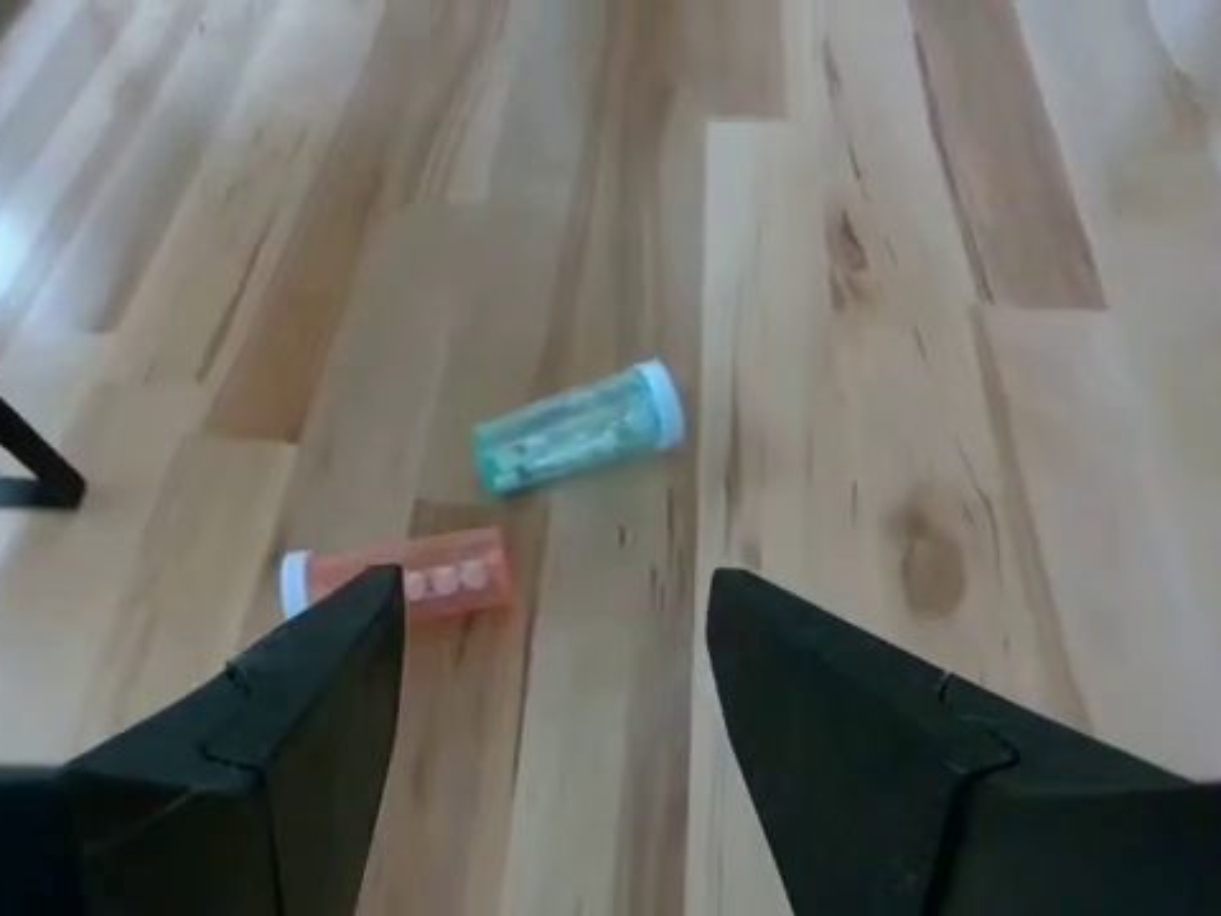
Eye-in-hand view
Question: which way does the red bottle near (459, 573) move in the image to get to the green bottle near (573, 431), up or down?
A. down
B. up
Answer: B

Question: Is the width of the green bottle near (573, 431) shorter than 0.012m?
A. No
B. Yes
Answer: A

